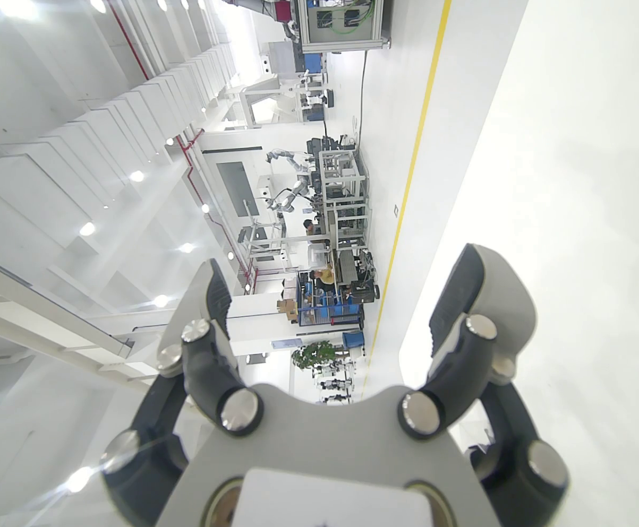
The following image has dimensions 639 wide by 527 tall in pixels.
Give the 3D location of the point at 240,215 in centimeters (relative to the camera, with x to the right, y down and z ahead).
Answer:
(-234.3, -147.6, 716.1)

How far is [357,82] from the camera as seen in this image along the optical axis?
11.680 feet

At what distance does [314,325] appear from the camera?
18.689ft

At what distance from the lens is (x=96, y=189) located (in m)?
3.911

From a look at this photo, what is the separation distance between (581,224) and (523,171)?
0.081 metres

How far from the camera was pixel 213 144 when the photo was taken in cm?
623.5

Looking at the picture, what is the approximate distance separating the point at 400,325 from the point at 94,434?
530.9cm

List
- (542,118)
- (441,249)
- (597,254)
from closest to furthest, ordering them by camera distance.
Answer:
(597,254) → (542,118) → (441,249)

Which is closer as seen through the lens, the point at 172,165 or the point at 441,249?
the point at 441,249

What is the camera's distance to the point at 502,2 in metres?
0.927

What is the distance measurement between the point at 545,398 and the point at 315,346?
599.8cm

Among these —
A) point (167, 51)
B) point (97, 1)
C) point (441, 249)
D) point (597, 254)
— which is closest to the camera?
point (597, 254)

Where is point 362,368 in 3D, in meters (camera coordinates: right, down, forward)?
(1.095, 2.583, 6.067)

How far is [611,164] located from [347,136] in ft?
16.577

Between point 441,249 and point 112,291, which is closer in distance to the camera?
point 441,249

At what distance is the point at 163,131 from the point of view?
178.06 inches

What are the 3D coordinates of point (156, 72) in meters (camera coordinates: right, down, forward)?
(-3.387, -4.019, 4.826)

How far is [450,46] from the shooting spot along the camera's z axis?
4.394 ft

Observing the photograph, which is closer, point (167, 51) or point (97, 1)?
point (97, 1)

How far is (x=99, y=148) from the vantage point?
12.358 ft

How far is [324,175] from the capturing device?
155.87 inches

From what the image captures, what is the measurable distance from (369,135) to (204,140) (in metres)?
4.877

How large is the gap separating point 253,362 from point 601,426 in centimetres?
823.7
